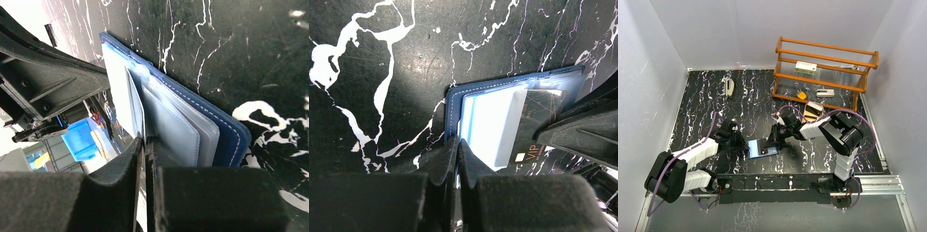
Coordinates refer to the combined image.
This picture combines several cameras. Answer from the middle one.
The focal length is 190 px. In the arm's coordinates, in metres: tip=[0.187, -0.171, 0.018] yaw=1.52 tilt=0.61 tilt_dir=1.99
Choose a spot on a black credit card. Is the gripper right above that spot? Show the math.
Black credit card: at (540, 116)
Going straight down, the gripper lands at: (454, 138)
Gap right in the picture ≈ 0.082 m
Gap up in the picture ≈ 0.001 m
Picture right, in the arm's axes = (cos(yaw), sin(yaw)) = (cos(1.52), sin(1.52)) = (0.051, 0.999)
Picture up, in the arm's axes = (-sin(yaw), cos(yaw)) = (-0.999, 0.051)
Move = gap right × picture right + gap up × picture up = 0.082 × (0.051, 0.999) + 0.001 × (-0.999, 0.051) = (0.003, 0.082) m
Target = tip + move = (0.187, -0.171) + (0.003, 0.082) = (0.190, -0.089) m
Distance to move = √(0.003² + 0.082²) = 0.082 m
Lined up (within 0.02 m)? 0.082 ≥ 0.02, so no
